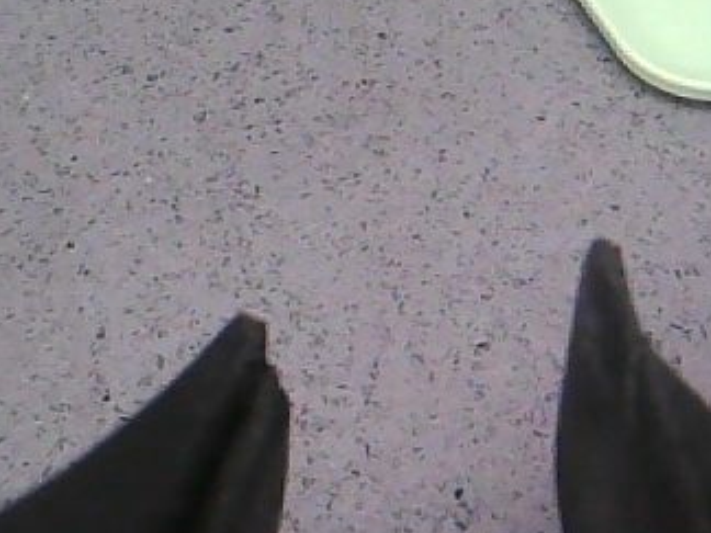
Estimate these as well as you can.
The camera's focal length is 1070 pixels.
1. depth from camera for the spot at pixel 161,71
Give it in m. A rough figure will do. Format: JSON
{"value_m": 0.37}
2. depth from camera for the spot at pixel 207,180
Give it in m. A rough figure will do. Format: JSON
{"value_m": 0.34}
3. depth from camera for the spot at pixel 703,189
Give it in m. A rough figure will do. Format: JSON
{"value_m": 0.32}
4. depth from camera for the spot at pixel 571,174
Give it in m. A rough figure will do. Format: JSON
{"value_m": 0.33}
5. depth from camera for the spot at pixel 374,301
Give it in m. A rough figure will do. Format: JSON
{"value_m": 0.32}
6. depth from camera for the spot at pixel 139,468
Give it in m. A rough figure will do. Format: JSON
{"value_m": 0.09}
